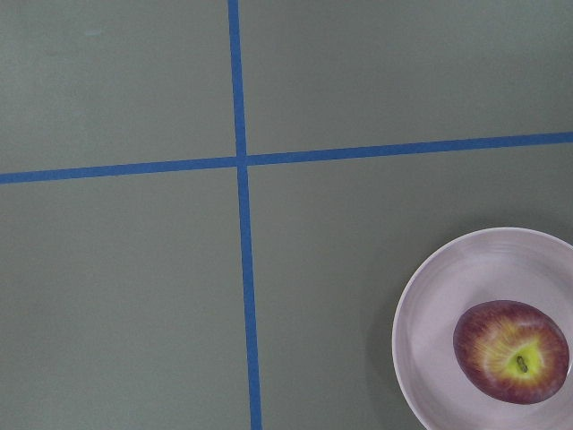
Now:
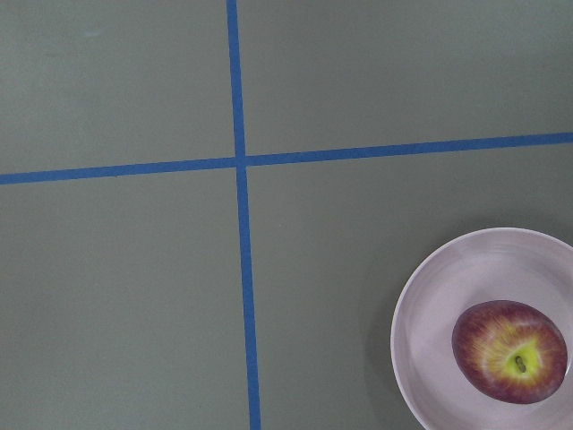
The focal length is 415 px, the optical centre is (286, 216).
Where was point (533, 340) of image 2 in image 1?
[534, 340]
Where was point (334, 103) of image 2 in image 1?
[335, 102]
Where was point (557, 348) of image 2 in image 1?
[559, 348]
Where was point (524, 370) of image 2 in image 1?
[525, 370]
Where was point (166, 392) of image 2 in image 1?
[166, 392]
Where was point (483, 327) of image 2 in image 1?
[484, 327]
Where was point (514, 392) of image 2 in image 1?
[516, 392]
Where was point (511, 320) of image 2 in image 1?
[513, 320]
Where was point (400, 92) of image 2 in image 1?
[402, 92]
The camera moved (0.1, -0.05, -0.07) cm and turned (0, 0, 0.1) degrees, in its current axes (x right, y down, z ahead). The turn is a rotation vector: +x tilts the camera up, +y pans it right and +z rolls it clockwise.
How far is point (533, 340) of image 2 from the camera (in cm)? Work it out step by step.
Same point in image 1: (534, 340)
Lens distortion: small
With the camera's turn undone = (534, 340) rotated by (0, 0, -0.1) degrees = (534, 340)
Shift in x = 534 - 533 = 1 px, too small to triangulate
Estimated depth ~ 30.5 cm
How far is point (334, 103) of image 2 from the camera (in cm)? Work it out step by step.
Same point in image 1: (335, 102)
Lens distortion: small
With the camera's turn undone = (335, 102) rotated by (0, 0, -0.1) degrees = (335, 102)
Shift in x = 335 - 334 = 1 px, too small to triangulate
Estimated depth ~ 40.3 cm
